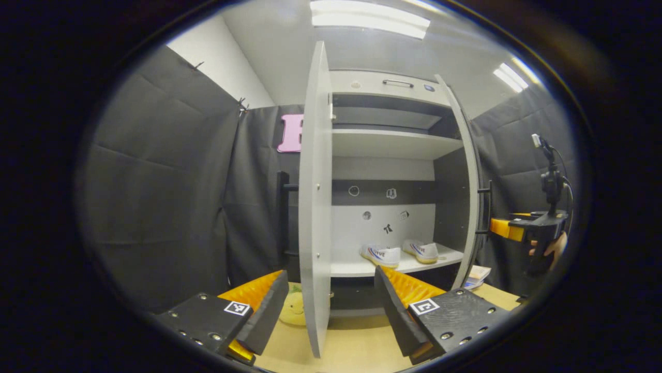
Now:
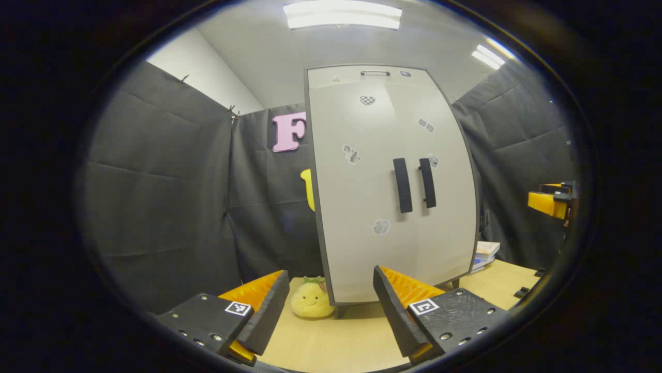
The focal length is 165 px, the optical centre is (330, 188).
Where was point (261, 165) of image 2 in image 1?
[263, 163]
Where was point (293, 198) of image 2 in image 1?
[290, 201]
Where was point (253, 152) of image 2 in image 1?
[256, 148]
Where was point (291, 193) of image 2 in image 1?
[290, 195]
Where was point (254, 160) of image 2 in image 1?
[257, 157]
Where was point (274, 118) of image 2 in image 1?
[283, 116]
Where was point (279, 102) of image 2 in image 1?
[291, 100]
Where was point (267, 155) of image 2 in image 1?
[270, 153]
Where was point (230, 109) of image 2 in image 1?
[240, 101]
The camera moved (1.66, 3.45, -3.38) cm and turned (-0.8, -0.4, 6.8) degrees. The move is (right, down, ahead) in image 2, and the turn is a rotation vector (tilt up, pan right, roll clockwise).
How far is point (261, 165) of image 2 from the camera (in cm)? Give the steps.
Match in image 1: (263, 163)
Lens distortion: small
With the camera's turn undone = (263, 163) rotated by (0.8, 0.4, -6.8) degrees = (262, 169)
Shift in y = 169 − 165 = 4 px, too small to triangulate
Depth by eye ≈ 117.7 cm
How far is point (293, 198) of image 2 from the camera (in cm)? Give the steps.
Match in image 1: (290, 201)
Lens distortion: small
With the camera's turn undone = (290, 201) rotated by (0.8, 0.4, -6.8) degrees = (293, 203)
Shift in y = 203 − 198 = 5 px, too small to triangulate
Depth by eye ≈ 113.7 cm
